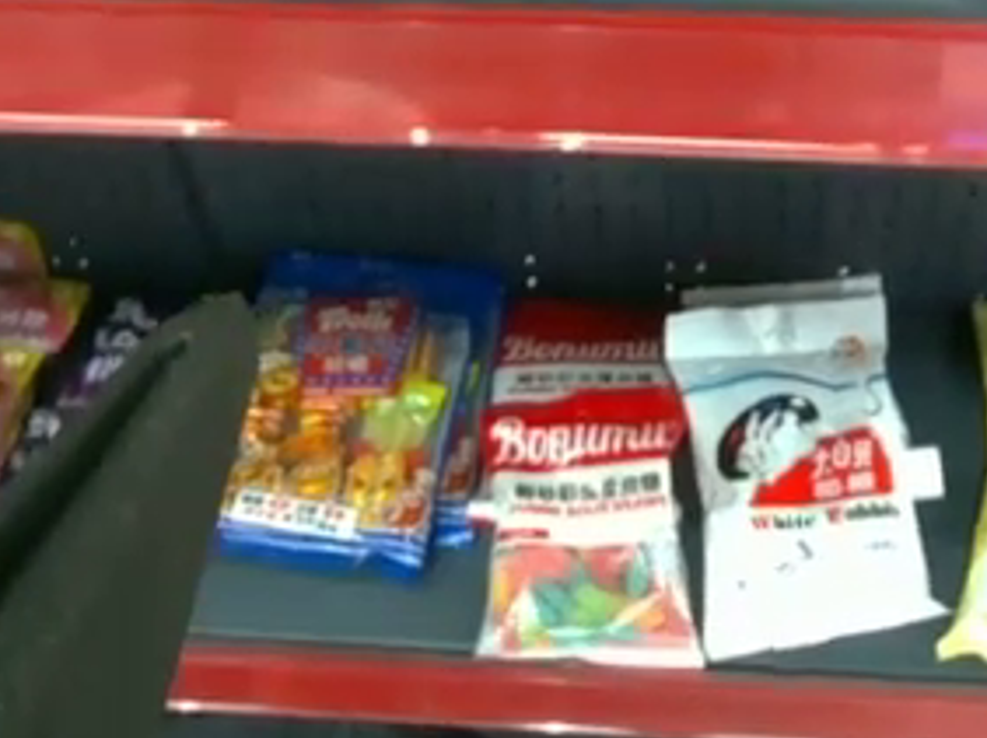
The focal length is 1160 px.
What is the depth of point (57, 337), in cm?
79.5
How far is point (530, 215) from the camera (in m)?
0.788
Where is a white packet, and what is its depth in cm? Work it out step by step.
Position in the image: (810, 466)
Opposite edges: (787, 301), (832, 637)
Size in pixels = √((832 − 787)² + (637 − 301)²) = 339 px
Real size ≈ 21.2 cm
Depth = focal length × real size ÷ size in pixels = 1160 × 21.2 ÷ 339 = 72.5 cm
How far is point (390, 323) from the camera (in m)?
0.766
